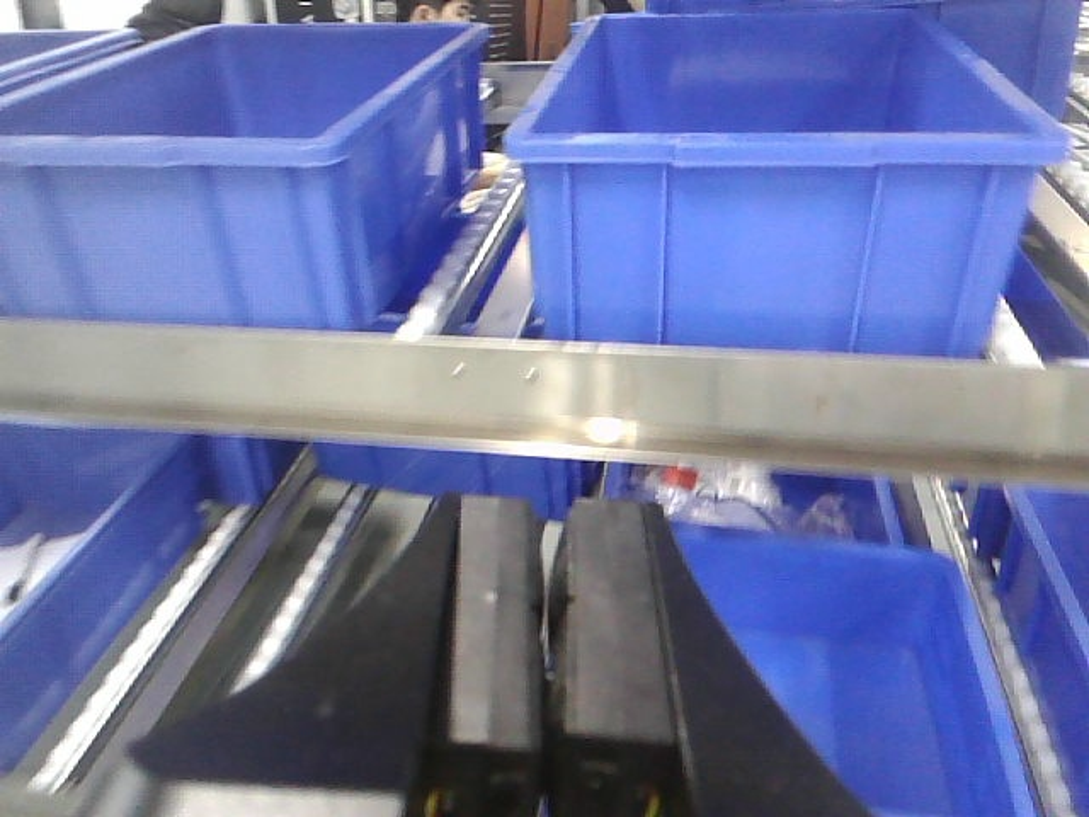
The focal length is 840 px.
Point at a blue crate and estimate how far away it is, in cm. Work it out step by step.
Location: (807, 186)
Opposite edges: (525, 165), (1028, 187)
Apparent size = √((1028 − 525)² + (187 − 165)²) = 503 px
Physical size ≈ 31.8 cm
Depth = focal length × physical size / apparent size = 840 × 31.8 / 503 = 53.1 cm
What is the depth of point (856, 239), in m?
0.57
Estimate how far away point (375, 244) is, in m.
0.70
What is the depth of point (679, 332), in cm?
63.7
